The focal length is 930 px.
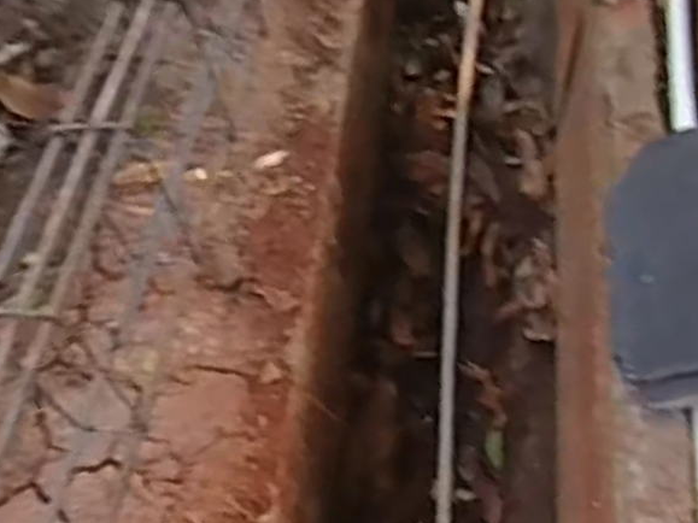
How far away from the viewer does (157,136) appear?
1282 millimetres

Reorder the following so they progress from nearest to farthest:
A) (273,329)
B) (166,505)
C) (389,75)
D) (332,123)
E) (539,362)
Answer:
1. (166,505)
2. (273,329)
3. (332,123)
4. (539,362)
5. (389,75)

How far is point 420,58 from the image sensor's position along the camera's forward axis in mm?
1863

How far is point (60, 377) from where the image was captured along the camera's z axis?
1.130 m

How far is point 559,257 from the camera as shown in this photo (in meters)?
1.631

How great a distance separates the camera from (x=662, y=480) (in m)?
0.874

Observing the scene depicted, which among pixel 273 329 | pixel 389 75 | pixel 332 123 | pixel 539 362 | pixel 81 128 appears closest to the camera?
pixel 81 128

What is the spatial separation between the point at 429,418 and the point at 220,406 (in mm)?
471

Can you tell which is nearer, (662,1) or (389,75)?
(662,1)

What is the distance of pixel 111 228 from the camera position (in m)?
1.273

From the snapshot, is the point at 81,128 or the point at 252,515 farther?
the point at 252,515

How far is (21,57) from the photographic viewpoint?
1.423m

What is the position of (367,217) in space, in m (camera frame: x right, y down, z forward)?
(0.033, -0.077, 1.638)

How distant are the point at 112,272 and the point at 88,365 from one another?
15.3cm

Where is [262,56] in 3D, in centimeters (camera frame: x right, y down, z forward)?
(-12.5, -30.1, 139.4)

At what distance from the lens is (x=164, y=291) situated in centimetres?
125.4

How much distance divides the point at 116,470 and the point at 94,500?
3.9 cm

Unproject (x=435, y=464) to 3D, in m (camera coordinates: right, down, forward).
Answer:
(0.140, 0.328, 1.483)

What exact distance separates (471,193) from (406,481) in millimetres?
552

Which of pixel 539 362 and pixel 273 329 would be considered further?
pixel 539 362

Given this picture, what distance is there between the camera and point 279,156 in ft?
4.469

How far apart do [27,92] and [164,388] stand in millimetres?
497

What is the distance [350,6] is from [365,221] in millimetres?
360
